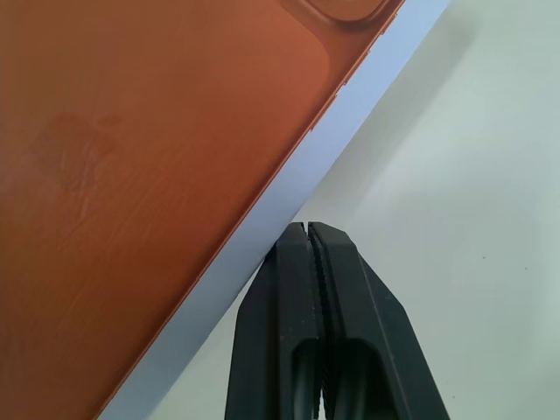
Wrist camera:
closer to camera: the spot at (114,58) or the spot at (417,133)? The spot at (114,58).
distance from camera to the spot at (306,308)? It's about 6.3 cm away.
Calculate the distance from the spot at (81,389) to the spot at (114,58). 8.6 cm
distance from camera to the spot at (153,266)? 8.7 cm or so.
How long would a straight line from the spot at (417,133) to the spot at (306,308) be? They're about 10.9 cm apart.
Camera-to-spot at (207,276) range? It's about 7.9 cm away.
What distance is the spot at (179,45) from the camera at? Looks like 9.5 cm.
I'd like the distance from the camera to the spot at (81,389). Maybe 8.3 cm.
